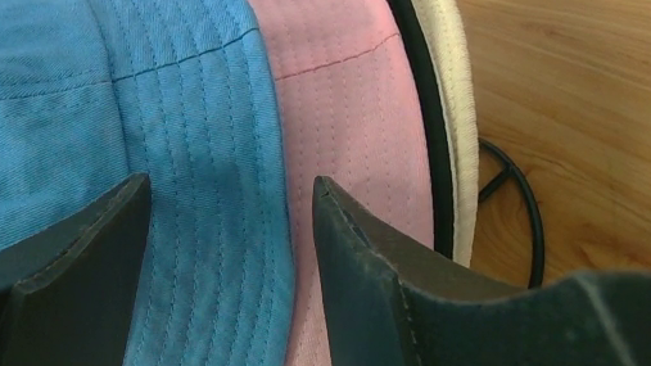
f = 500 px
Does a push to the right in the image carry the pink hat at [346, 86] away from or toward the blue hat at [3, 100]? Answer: away from
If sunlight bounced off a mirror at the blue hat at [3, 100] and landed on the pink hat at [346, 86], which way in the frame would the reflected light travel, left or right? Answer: right
